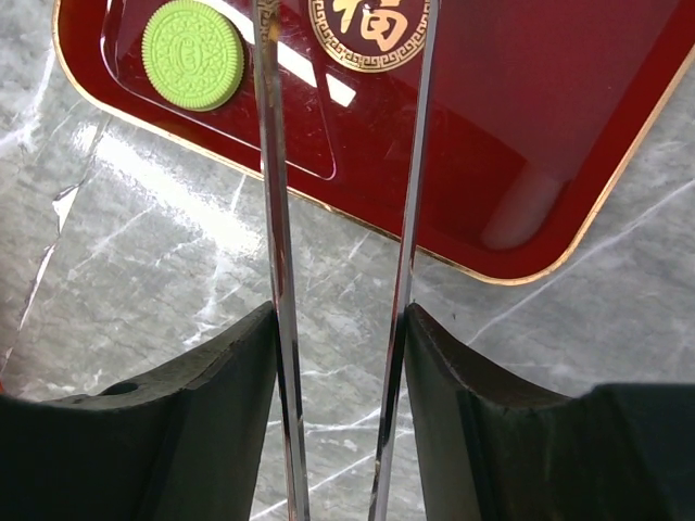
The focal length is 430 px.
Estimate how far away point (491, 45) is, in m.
0.176
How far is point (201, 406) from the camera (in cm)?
7.5
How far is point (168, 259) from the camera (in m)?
0.224
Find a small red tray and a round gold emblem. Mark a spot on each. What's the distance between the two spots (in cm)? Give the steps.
Small red tray: pixel (551, 89), depth ≈ 17.8 cm
Round gold emblem: pixel (367, 35), depth ≈ 18.0 cm
Offset across the image ≈ 8.1 cm
Depth offset = 18.0 - 17.8 = 0.2 cm
Distance = √(offset across the image² + depth offset²) = √(8.1² + 0.2²) = 8.1 cm
